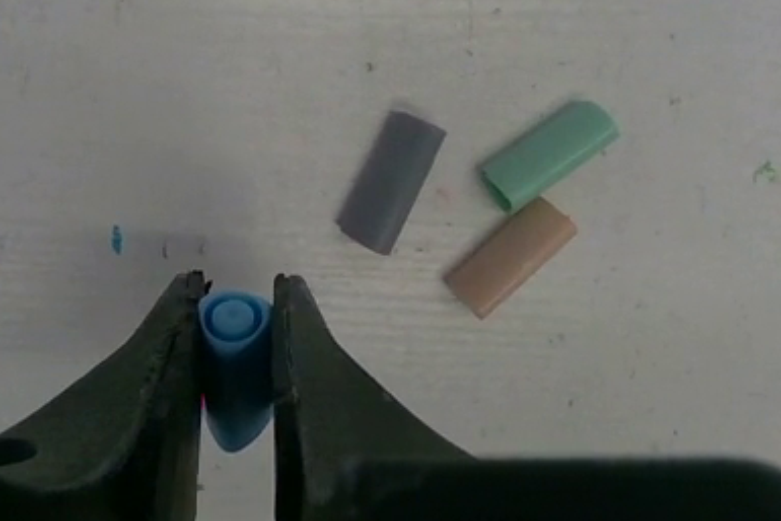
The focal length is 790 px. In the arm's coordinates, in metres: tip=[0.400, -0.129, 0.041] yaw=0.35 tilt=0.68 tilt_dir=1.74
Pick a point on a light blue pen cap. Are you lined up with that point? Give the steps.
Light blue pen cap: at (234, 349)
Spot straight below the gripper: (247, 286)
Gap right in the image ~ -0.005 m
Gap up in the image ~ 0.000 m
Image right, in the arm's axes = (cos(yaw), sin(yaw)) = (cos(0.35), sin(0.35)) = (0.939, 0.343)
Image up, in the arm's axes = (-sin(yaw), cos(yaw)) = (-0.343, 0.939)
Move = gap right * image right + gap up * image up = -0.005 * (0.939, 0.343) + 0.000 * (-0.343, 0.939) = (-0.005, -0.002) m
Target = tip + move = (0.400, -0.129) + (-0.005, -0.002) = (0.395, -0.131) m
Distance to move = sqrt((-0.005)**2 + (-0.002)**2) = 0.005 m
Lined up (within 0.02 m)? 0.005 < 0.02, so yes
